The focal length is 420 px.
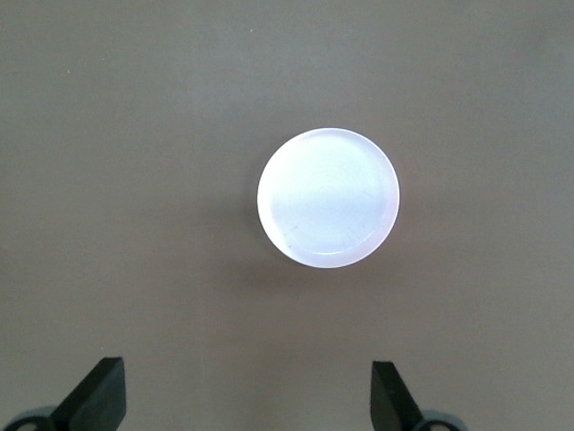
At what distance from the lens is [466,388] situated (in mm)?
619

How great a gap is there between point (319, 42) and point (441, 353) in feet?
1.514

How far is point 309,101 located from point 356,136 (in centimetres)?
7.5

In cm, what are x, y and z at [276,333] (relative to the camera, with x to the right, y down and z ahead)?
(-1.6, 16.9, 60.1)

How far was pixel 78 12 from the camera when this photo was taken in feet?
1.695

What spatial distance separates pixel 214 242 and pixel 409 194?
272 millimetres

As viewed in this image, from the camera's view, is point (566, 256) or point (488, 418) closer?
point (566, 256)

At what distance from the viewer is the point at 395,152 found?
0.555 m

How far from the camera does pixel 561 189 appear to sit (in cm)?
56.5

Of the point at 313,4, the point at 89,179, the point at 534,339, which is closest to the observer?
the point at 313,4

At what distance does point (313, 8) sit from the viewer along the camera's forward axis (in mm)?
518

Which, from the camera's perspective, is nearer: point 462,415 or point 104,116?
point 104,116

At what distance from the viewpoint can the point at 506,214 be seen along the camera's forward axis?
571 mm

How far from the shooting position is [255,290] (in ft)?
1.931

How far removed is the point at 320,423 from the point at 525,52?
23.01 inches

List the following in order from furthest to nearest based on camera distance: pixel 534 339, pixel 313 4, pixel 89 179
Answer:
pixel 534 339 → pixel 89 179 → pixel 313 4

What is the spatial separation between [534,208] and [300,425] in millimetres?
456

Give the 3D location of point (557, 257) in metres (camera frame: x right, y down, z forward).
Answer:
(0.374, 0.059, 0.583)

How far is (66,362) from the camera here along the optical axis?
0.609 m

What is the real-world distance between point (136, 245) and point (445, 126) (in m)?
0.444

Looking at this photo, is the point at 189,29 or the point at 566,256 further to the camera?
the point at 566,256

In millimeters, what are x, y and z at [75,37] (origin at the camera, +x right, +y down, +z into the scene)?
(-267, -225, 522)

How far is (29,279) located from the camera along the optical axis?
58.4cm
